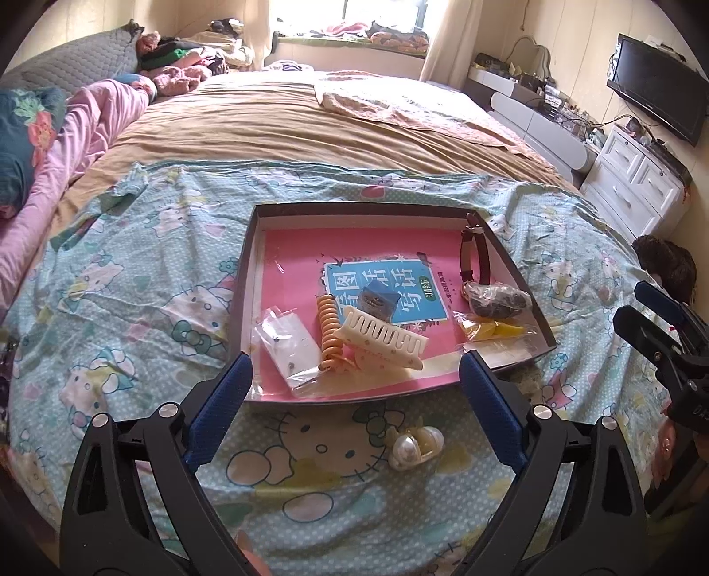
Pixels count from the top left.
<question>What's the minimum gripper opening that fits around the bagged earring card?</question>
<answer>about 39 mm</answer>
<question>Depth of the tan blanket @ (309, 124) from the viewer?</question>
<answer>about 596 mm</answer>
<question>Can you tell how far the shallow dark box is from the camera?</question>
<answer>about 236 mm</answer>
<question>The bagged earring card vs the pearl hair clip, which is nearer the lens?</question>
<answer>the pearl hair clip</answer>
